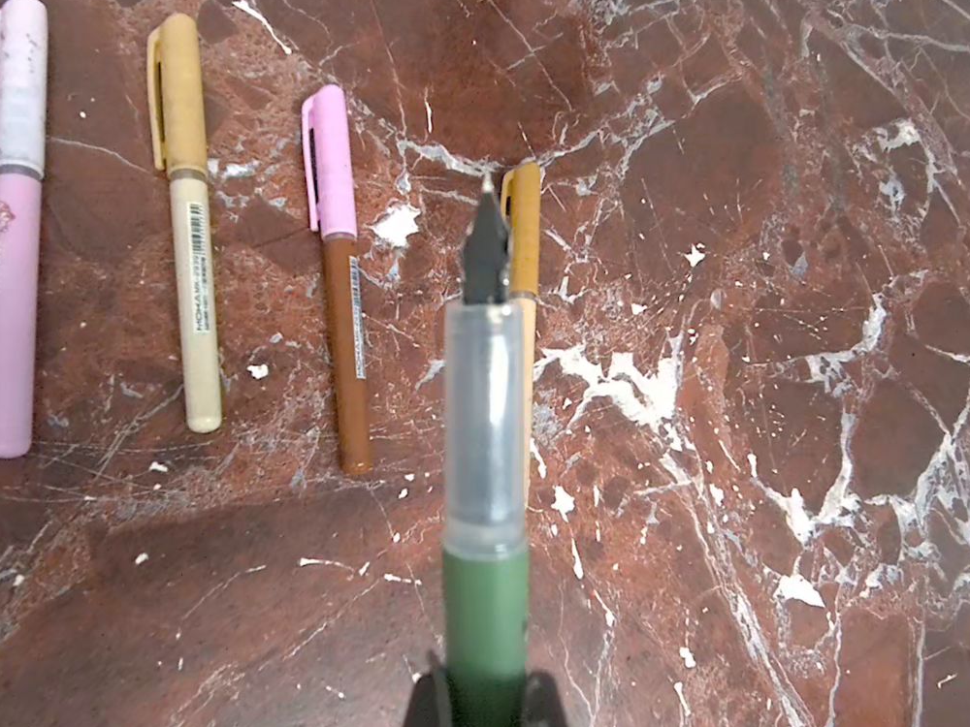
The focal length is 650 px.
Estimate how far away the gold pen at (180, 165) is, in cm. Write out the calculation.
Real span: about 13.8 cm
Edges: (169, 17), (202, 431)
Apparent span = sqrt((202 - 169)^2 + (431 - 17)^2) = 415 px
Distance = focal length * real span / apparent span = 650 * 13.8 / 415 = 21.6 cm
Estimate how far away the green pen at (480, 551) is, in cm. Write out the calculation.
Real span: about 1.1 cm
Edges: (443, 551), (528, 551)
Apparent span = 528 - 443 = 85 px
Distance = focal length * real span / apparent span = 650 * 1.1 / 85 = 8.4 cm
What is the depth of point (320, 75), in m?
0.267
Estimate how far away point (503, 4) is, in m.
0.319
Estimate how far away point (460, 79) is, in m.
0.297
